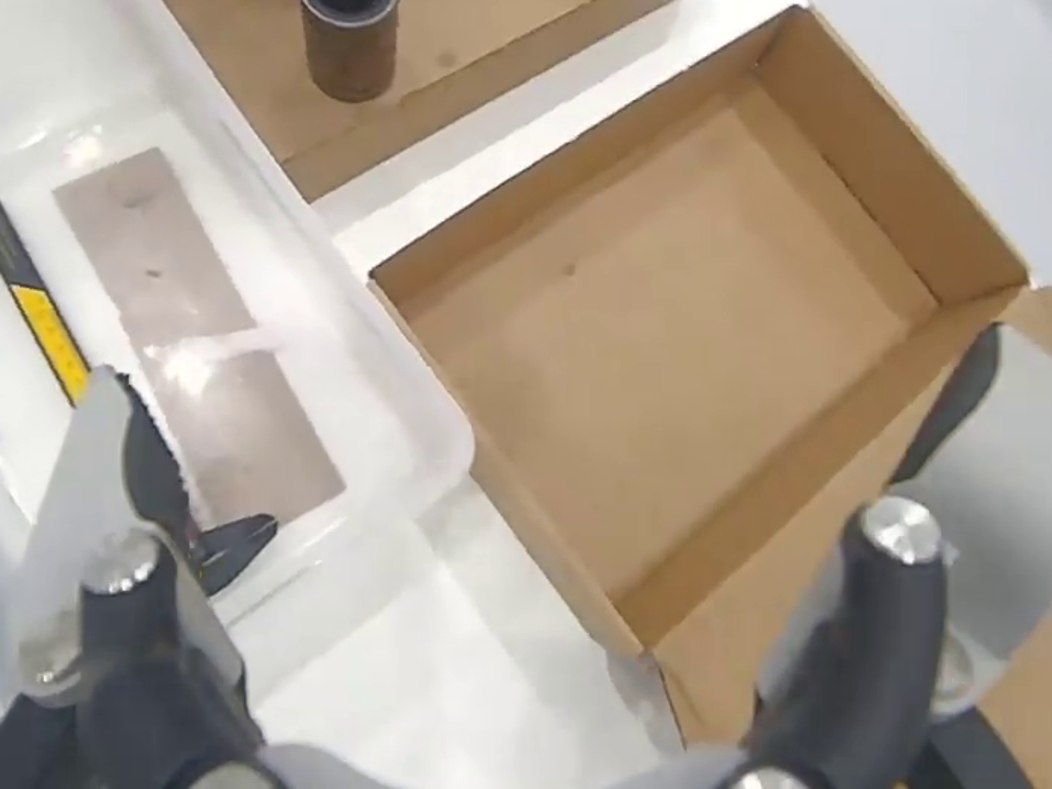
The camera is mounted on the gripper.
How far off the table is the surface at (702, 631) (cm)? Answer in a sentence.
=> Measured up from the table, the surface at (702, 631) is at 6.6cm.
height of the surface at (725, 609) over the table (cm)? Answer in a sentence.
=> Measured up from the table, the surface at (725, 609) is at 6.6cm.
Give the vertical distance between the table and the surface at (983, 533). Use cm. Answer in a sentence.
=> The surface at (983, 533) is 31.6cm above the table.
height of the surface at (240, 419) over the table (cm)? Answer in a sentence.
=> Measured up from the table, the surface at (240, 419) is at 0.0cm.
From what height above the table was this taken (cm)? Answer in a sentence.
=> The lens's height over the table is 38.9cm.
